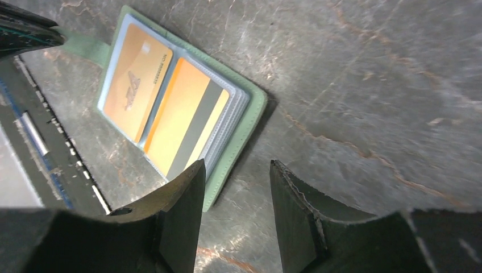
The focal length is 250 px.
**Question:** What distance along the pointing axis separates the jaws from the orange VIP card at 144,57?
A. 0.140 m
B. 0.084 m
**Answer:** B. 0.084 m

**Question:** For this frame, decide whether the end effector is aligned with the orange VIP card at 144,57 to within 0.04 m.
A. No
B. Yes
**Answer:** A. No

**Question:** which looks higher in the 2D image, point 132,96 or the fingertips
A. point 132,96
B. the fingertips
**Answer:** A. point 132,96

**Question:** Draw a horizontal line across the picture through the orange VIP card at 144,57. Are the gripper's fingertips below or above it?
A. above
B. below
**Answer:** B. below

